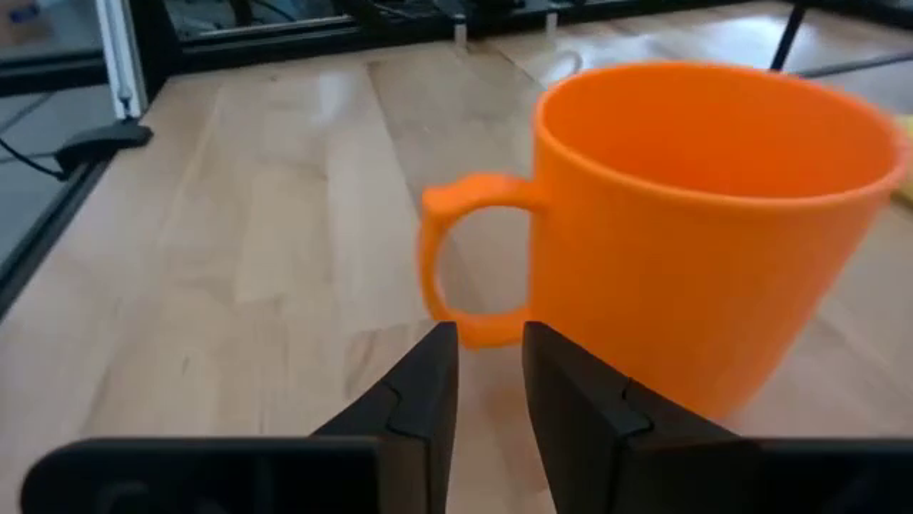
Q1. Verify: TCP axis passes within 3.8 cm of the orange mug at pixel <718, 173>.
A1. no

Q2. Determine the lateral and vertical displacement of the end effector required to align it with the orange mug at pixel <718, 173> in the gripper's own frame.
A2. right: 7.7 cm, up: 2.8 cm

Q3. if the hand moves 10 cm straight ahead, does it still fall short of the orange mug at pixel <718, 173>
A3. no

